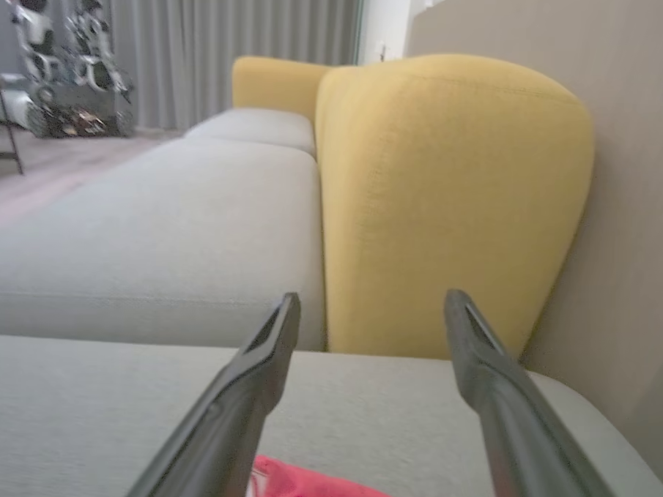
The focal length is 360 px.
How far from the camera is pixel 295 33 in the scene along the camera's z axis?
3.263 m

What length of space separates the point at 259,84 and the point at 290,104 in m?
0.249

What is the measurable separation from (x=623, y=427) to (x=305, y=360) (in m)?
0.377

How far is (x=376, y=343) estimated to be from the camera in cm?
50.0

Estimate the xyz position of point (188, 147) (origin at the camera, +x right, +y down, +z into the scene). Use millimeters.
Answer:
(-451, -320, 1219)

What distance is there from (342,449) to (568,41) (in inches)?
25.25

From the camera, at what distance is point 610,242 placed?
1.353 feet

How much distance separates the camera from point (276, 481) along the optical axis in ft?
0.657

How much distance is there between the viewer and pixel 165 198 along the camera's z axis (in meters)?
0.771

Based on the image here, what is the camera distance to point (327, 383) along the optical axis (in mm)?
346

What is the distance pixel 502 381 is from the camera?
71 millimetres

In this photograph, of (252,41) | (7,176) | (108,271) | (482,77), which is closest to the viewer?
(482,77)

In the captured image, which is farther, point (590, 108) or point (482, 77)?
point (590, 108)

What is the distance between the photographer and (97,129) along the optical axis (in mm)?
2942

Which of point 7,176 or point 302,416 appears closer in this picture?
point 302,416

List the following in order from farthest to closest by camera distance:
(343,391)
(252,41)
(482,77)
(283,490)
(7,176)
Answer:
(252,41)
(7,176)
(482,77)
(343,391)
(283,490)

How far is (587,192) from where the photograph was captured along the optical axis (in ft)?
1.356

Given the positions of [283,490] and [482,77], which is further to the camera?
[482,77]

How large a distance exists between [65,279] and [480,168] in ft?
1.842

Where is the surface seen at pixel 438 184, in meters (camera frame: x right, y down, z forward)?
(0.120, -0.072, 0.403)

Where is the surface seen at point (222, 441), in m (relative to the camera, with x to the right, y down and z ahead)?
(-0.020, 0.035, 0.064)

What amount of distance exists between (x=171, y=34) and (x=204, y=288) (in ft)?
11.347

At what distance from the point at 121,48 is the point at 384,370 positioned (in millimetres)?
3842
